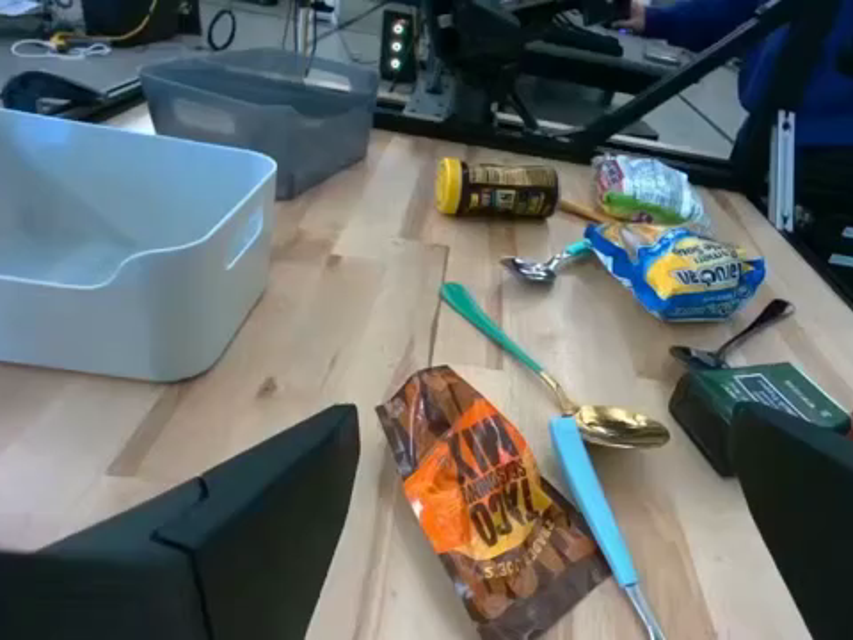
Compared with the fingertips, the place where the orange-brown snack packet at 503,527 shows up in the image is lower.
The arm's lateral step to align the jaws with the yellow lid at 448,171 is 5.3 cm left.
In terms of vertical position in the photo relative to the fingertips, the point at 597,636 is further down.
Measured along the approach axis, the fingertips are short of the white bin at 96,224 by 26.4 cm.
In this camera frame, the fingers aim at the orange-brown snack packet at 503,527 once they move down.
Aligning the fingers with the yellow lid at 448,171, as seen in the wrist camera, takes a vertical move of 1.0 cm up.
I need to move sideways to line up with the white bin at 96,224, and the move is 26.4 cm left.
